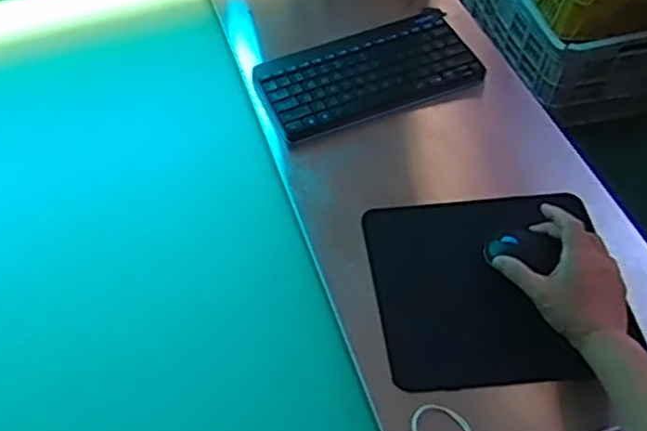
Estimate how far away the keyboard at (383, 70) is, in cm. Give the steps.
Edge pixels: (266, 108), (465, 43)
Physical size: about 27.9 cm
Size in pixels = sqrt((465 - 266)^2 + (108 - 43)^2) = 209 px
Focal length: about 670 px
Depth = focal length * physical size / size in pixels = 670 * 27.9 / 209 = 89.4 cm
